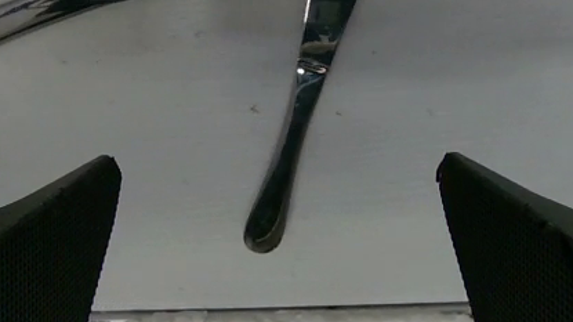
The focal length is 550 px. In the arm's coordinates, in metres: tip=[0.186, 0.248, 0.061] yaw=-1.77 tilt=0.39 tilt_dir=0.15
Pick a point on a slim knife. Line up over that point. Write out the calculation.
Slim knife: pixel (325, 14)
Spot straight below the gripper: (303, 68)
Error right in the picture ≈ 0.008 m
Error up in the picture ≈ 0.022 m
Picture right, in the arm's axes = (cos(yaw), sin(yaw)) = (cos(-1.77), sin(-1.77)) = (-0.198, -0.980)
Picture up, in the arm's axes = (-sin(yaw), cos(yaw)) = (0.980, -0.198)
Move = error right * picture right + error up * picture up = 0.008 * (-0.198, -0.980) + 0.022 * (0.980, -0.198) = (0.020, -0.012) m
Goal = tip + move = (0.186, 0.248) + (0.020, -0.012) = (0.206, 0.236) m
Distance to move = sqrt(0.020^2 + (-0.012)^2) = 0.023 m
Lined up to begin with (within 0.02 m)? 0.023 >= 0.02, so no
